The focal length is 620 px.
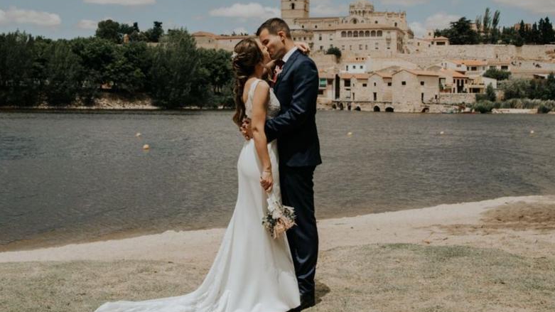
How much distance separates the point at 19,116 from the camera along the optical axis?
5523 centimetres

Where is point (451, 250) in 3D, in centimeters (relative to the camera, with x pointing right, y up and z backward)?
(204, -111, -723)

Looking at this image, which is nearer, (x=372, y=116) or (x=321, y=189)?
(x=321, y=189)

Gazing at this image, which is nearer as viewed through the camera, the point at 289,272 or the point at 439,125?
the point at 289,272

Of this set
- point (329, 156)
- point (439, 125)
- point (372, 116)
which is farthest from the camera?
point (372, 116)

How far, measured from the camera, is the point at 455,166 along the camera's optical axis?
2656cm

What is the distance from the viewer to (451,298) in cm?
529

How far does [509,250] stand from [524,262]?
1.12 meters

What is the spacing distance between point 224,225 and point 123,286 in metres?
7.54

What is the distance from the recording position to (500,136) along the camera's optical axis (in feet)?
150

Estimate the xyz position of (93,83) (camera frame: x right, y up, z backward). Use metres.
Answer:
(-22.29, 8.78, -74.62)

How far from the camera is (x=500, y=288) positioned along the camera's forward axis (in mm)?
5578

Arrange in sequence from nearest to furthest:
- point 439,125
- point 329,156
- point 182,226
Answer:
1. point 182,226
2. point 329,156
3. point 439,125

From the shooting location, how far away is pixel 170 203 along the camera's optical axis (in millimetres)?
16625

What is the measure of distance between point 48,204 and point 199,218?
4.76 metres

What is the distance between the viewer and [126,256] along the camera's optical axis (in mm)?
9470

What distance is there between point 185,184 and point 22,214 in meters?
6.10

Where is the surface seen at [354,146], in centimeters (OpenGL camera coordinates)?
(450, 54, -3616)

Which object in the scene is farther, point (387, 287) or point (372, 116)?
point (372, 116)

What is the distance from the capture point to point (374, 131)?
5107 centimetres

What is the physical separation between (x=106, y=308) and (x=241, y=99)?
2.00 metres

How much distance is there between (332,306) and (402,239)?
4.79m

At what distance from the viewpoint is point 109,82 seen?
77744 millimetres
